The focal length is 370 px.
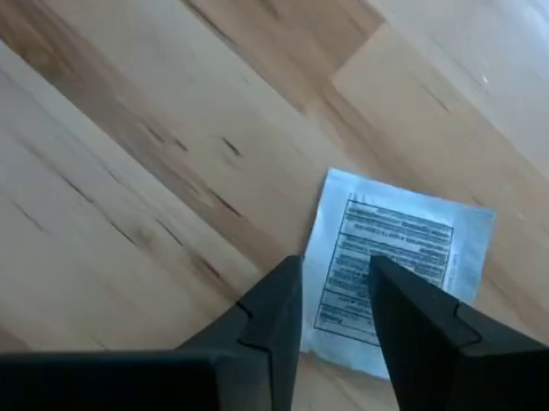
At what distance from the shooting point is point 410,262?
116 mm

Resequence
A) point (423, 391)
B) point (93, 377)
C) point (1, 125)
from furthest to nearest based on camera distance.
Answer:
point (1, 125) → point (423, 391) → point (93, 377)

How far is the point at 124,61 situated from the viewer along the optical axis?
0.370 feet

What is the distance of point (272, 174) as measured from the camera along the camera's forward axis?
0.114 meters

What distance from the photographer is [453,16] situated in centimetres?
12.1

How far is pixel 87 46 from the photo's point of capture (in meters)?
0.112

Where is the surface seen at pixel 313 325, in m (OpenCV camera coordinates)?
(0.012, 0.037, 0.113)

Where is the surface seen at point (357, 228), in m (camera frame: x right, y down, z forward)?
(0.026, 0.007, 0.115)

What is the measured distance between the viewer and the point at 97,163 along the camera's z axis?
11.1 cm

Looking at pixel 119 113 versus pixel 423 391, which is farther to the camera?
pixel 119 113

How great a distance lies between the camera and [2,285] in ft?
0.353

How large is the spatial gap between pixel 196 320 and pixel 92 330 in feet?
0.094

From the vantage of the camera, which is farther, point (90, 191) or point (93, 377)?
point (90, 191)

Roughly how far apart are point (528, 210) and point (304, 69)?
90 mm

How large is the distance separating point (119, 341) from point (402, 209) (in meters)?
0.093

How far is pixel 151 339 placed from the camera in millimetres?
110

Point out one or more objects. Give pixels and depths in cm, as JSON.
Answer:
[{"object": "square packet", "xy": [399, 232], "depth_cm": 11.6}]

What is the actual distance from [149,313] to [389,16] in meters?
0.120
